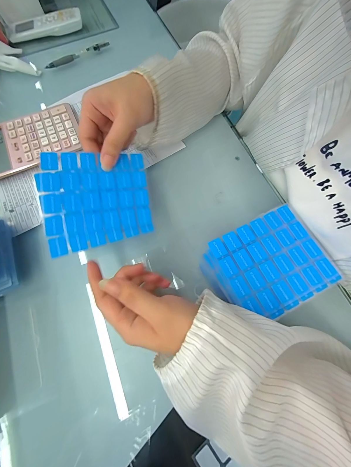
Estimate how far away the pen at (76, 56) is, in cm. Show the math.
Edge pixels: (45, 68), (109, 42)
Physical size parallel to the image plane ≈ 14.5 cm
Size in pixels = sqrt((109 - 45)^2 + (68 - 42)^2) = 69 px
Focal length ≈ 190 px
Distance = focal length * physical size / size in pixels = 190 * 14.5 / 69 = 39.9 cm
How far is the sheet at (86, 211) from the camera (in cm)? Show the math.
Edge pixels: (40, 205), (150, 205)
Physical size parallel to the image plane ≈ 12.4 cm
Size in pixels = 150 - 40 = 110 px
Distance = focal length * physical size / size in pixels = 190 * 12.4 / 110 = 21.4 cm
